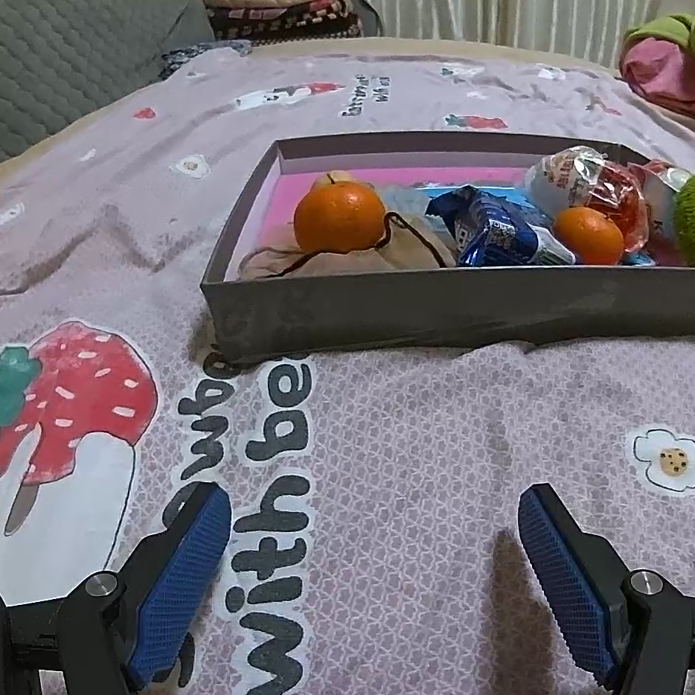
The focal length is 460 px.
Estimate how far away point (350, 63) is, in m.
0.732
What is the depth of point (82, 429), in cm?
14.5
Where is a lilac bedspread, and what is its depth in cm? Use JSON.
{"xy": [424, 452], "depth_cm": 14.8}
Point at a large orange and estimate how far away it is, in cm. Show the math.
Location: (339, 219)
Edge pixels: (294, 216), (385, 216)
Span in pixels = 385 − 294 = 91 px
Physical span ≈ 3.8 cm
Depth = focal length × physical span ÷ span in pixels = 460 × 3.8 ÷ 91 = 19.2 cm
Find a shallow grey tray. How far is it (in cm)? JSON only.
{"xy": [498, 311], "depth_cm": 17.4}
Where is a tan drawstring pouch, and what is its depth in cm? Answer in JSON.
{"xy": [341, 259], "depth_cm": 17.6}
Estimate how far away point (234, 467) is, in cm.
14.2
